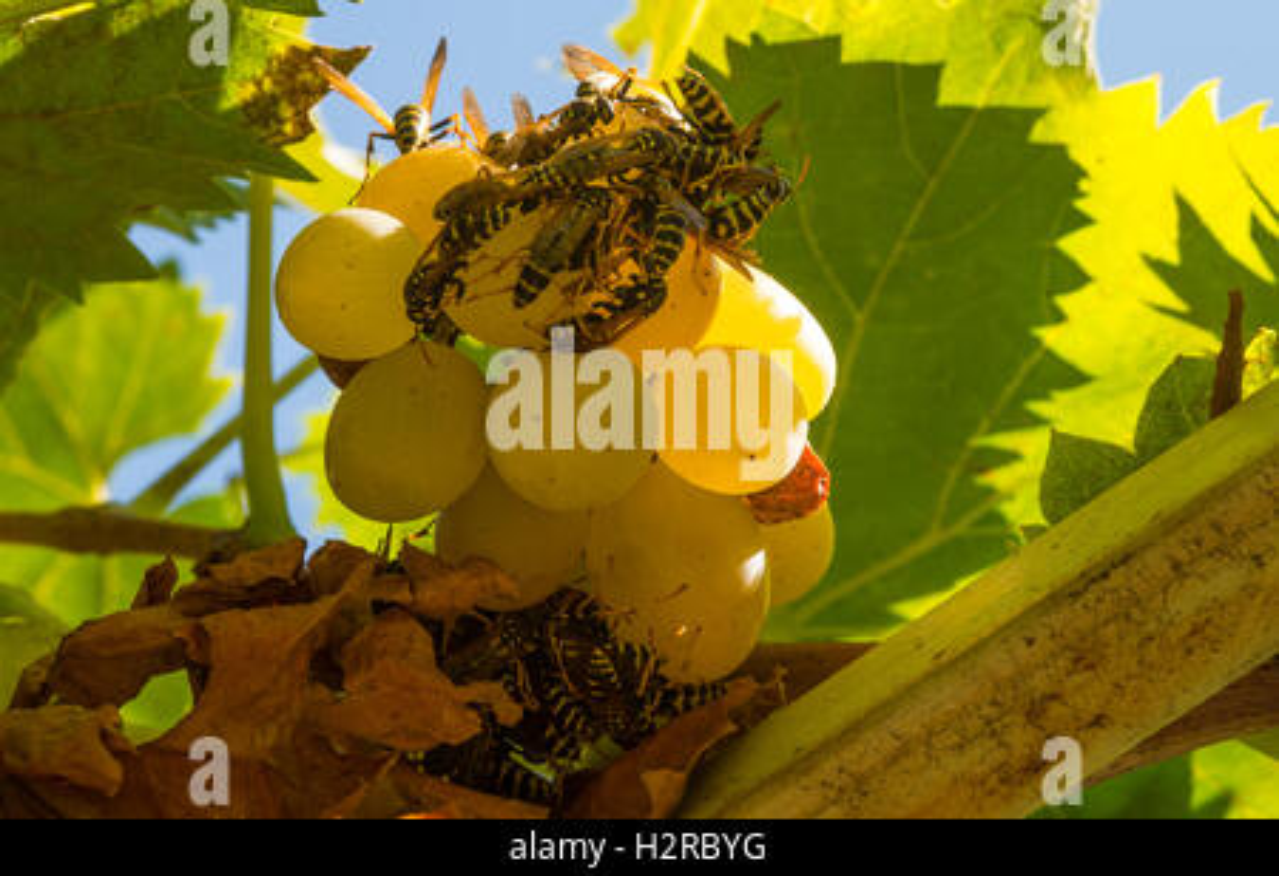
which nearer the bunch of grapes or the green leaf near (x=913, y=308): The bunch of grapes
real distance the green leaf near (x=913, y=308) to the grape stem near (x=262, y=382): 3.9 in
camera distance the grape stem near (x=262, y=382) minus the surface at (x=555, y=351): 3.9 in
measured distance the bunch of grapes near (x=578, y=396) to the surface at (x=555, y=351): 0.3 in
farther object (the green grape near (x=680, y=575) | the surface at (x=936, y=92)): The surface at (x=936, y=92)
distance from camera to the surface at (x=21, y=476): 18.5 in
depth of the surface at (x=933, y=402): 13.9 in
